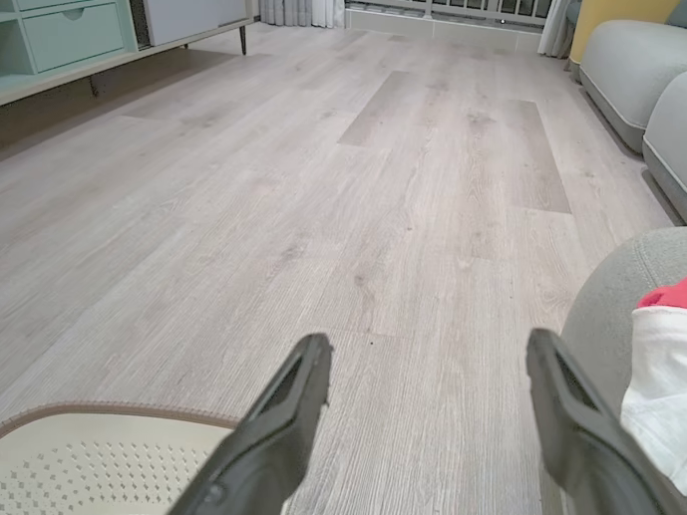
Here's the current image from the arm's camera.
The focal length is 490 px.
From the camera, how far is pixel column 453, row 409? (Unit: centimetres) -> 72.4cm
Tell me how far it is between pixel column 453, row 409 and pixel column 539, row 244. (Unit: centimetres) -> 58.3cm
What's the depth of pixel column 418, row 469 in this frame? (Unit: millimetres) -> 642mm
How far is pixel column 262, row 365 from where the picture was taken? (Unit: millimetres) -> 813mm
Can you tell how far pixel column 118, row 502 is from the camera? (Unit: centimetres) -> 57.9cm
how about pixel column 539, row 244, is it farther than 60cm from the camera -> yep
